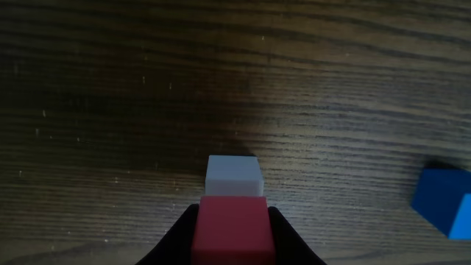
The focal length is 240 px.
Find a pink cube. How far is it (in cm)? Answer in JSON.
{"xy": [232, 237], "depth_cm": 7.4}
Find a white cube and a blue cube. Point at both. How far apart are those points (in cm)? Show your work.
White cube: pixel (235, 175), depth ≈ 11.3 cm
Blue cube: pixel (444, 210), depth ≈ 12.0 cm
Difference across the image ≈ 10.8 cm
Depth difference = 12.0 - 11.3 = 0.7 cm
Total distance = √(difference across the image² + depth difference²) = √(10.8² + 0.7²) = 10.8 cm
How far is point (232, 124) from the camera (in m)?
0.124
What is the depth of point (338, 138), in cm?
12.8
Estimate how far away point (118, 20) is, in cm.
10.8
